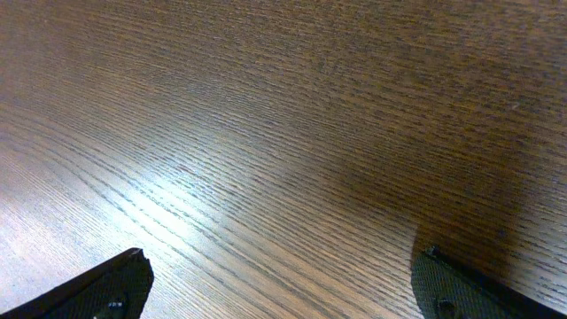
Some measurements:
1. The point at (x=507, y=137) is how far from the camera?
The distance from the camera to the point at (x=507, y=137) is 7.8 centimeters.
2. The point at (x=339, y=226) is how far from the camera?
The distance from the camera to the point at (x=339, y=226) is 10.6 centimeters.
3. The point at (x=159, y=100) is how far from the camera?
The distance from the camera to the point at (x=159, y=100) is 14.0 centimeters.
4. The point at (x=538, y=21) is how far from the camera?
The distance from the camera to the point at (x=538, y=21) is 7.2 centimeters.
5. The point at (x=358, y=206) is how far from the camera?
The distance from the camera to the point at (x=358, y=206) is 10.1 centimeters.
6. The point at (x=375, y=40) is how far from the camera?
The distance from the camera to the point at (x=375, y=40) is 9.0 centimeters.
